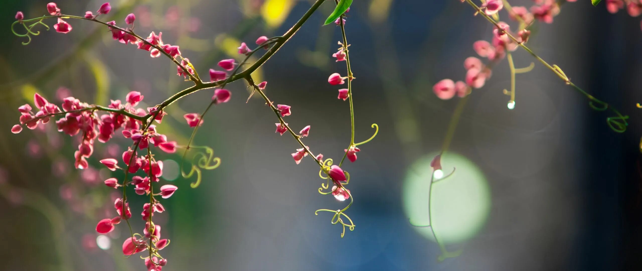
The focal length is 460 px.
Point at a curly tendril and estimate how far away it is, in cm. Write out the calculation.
Position in the image: (201, 164)
Opposite edges: (189, 185), (213, 149)
Apparent size = √((213 − 189)² + (185 − 149)²) = 43 px
Physical size ≈ 2.2 cm
Distance = focal length × physical size ÷ apparent size = 460 × 2.2 ÷ 43 = 23.5 cm
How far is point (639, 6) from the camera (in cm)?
22.7
